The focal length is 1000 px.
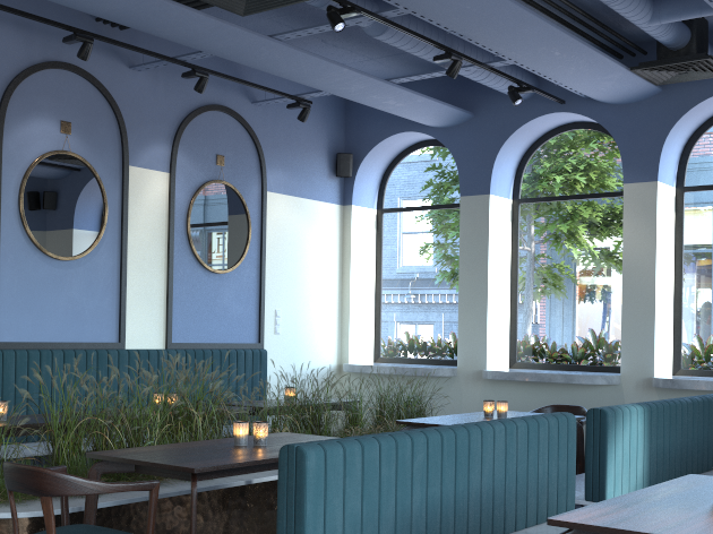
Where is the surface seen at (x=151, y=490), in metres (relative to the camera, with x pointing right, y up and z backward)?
(-0.82, -0.90, -3.94)

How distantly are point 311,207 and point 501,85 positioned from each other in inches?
91.9

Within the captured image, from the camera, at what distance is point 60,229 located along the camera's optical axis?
767 cm

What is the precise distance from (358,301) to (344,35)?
3.08m

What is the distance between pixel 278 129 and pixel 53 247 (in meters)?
3.04

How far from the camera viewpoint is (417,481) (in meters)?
3.81

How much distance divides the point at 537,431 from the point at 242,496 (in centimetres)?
186

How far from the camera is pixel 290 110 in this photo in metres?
10.1

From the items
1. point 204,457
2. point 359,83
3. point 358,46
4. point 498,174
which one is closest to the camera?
point 204,457

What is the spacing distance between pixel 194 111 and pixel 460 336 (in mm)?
3348

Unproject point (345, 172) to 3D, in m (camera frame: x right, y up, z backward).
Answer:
(-0.12, 0.99, -10.61)

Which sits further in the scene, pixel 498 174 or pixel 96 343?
pixel 498 174

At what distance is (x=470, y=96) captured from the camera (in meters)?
10.0

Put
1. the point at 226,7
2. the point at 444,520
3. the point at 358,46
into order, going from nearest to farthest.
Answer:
the point at 444,520, the point at 226,7, the point at 358,46

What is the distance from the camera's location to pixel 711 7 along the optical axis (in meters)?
7.19

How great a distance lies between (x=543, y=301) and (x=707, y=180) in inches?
72.8

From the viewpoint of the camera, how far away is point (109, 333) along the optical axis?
8.05m

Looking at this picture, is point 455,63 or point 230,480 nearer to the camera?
point 230,480

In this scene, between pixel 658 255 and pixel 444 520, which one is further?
pixel 658 255

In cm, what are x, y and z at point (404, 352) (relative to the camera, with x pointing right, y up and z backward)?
(51, -92, -1082)

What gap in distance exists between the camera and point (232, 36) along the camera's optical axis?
720 cm

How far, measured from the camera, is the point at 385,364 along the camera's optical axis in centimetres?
1036

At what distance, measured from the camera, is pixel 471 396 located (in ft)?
32.1
